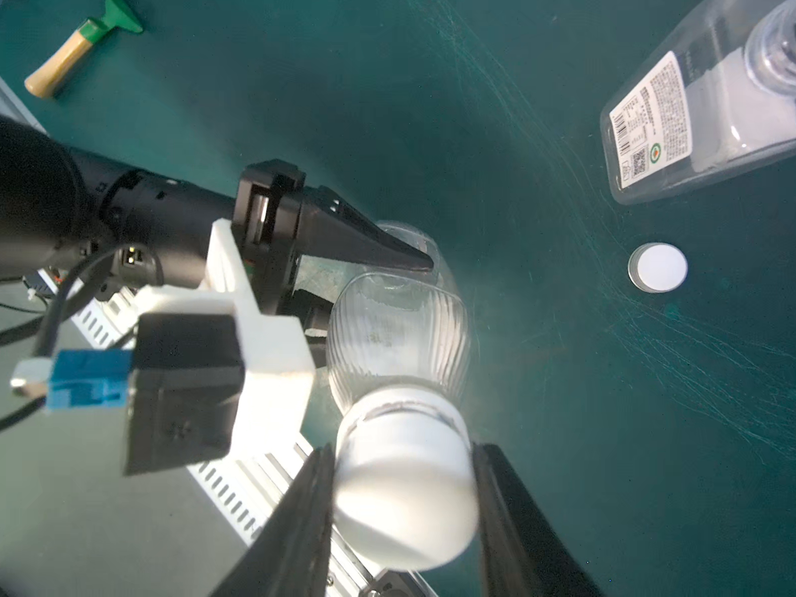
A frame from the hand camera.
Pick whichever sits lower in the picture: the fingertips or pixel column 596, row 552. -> pixel column 596, row 552
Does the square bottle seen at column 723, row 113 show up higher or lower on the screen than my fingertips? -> higher
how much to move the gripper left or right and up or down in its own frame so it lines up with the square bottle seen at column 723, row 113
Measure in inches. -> right: 6.4 in, up: 3.2 in
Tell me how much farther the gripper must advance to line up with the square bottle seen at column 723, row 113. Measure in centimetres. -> 12.9 cm
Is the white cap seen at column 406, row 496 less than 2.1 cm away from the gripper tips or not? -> yep
